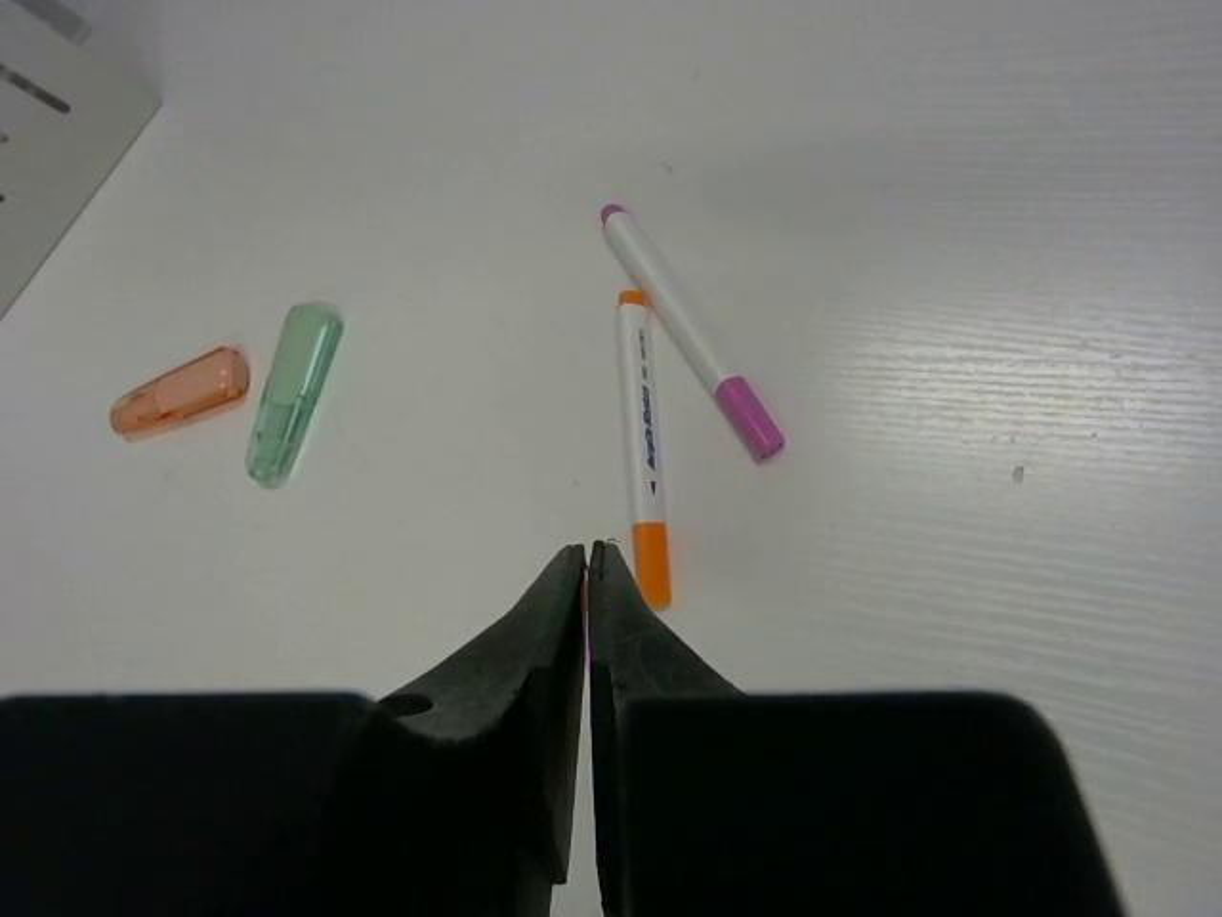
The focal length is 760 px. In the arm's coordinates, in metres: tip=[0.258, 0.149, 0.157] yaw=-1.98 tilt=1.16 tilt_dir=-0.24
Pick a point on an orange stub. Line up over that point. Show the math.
Orange stub: at (652, 553)
Spot straight below the gripper: (733, 604)
Error right in the picture: about -0.028 m
Error up in the picture: about 0.019 m
Picture right, in the arm's axes = (cos(yaw), sin(yaw)) = (cos(-1.98), sin(-1.98)) = (-0.398, -0.917)
Picture up, in the arm's axes = (-sin(yaw), cos(yaw)) = (0.917, -0.398)
Move = error right * picture right + error up * picture up = -0.028 * (-0.398, -0.917) + 0.019 * (0.917, -0.398) = (0.029, 0.018) m
New position = tip + move = (0.258, 0.149) + (0.029, 0.018) = (0.287, 0.167) m
Length of the move = sqrt(0.029^2 + 0.018^2) = 0.034 m
Lined up to begin with (within 0.02 m)? 0.034 >= 0.02, so no
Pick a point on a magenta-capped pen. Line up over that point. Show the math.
Magenta-capped pen: at (631, 243)
Spot straight below the gripper: (733, 604)
Error right in the picture: about -0.031 m
Error up in the picture: about 0.142 m
Picture right, in the arm's axes = (cos(yaw), sin(yaw)) = (cos(-1.98), sin(-1.98)) = (-0.398, -0.917)
Picture up, in the arm's axes = (-sin(yaw), cos(yaw)) = (0.917, -0.398)
Move = error right * picture right + error up * picture up = -0.031 * (-0.398, -0.917) + 0.142 * (0.917, -0.398) = (0.143, -0.028) m
New position = tip + move = (0.258, 0.149) + (0.143, -0.028) = (0.401, 0.121) m
Length of the move = sqrt(0.143^2 + (-0.028)^2) = 0.146 m
Lined up to begin with (within 0.02 m)? 0.146 >= 0.02, so no
